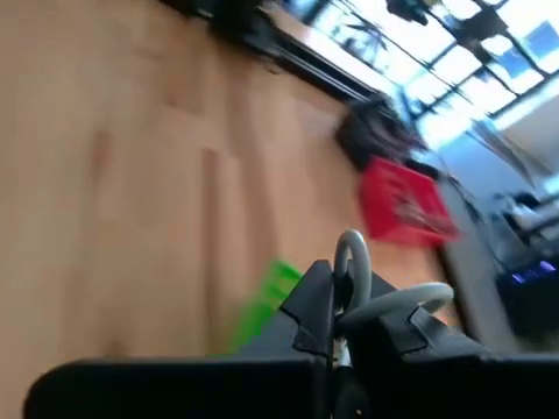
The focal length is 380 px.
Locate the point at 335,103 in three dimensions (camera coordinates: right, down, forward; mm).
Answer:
(99, -186, 654)

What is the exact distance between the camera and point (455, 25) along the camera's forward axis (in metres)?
2.442

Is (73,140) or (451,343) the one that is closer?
(451,343)

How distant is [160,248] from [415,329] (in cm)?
28.3

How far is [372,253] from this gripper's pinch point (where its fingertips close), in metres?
0.408

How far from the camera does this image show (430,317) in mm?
69

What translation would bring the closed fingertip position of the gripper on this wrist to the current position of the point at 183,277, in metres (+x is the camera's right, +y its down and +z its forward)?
(-0.097, 0.038, 0.210)

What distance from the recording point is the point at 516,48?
151.71 inches

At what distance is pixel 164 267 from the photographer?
0.312m

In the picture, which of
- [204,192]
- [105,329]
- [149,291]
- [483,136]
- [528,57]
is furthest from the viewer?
[483,136]

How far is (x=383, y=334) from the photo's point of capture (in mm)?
63

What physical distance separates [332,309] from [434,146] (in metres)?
3.718

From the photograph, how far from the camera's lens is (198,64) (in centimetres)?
47.2

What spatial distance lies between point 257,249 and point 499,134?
491.4 centimetres

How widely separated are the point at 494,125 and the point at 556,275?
8.033ft

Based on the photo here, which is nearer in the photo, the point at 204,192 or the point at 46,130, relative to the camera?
the point at 46,130

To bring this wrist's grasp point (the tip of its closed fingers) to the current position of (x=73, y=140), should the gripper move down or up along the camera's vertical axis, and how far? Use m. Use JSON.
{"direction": "up", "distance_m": 0.076}

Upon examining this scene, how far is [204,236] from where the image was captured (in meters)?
0.351

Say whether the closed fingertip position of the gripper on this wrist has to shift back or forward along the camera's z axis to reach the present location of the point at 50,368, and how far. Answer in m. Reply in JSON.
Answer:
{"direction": "forward", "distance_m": 0.127}

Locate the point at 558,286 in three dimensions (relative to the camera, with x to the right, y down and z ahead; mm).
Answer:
(1944, 541, 2483)

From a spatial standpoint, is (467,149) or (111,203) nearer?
(111,203)

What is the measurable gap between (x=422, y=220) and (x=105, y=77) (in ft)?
1.370

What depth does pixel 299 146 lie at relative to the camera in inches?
20.50

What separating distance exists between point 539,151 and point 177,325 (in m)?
5.208

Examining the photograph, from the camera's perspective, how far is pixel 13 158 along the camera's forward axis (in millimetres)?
284

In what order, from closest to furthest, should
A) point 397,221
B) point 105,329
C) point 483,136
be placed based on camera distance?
1. point 105,329
2. point 397,221
3. point 483,136

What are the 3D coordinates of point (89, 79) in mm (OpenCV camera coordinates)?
(-176, -121, 360)
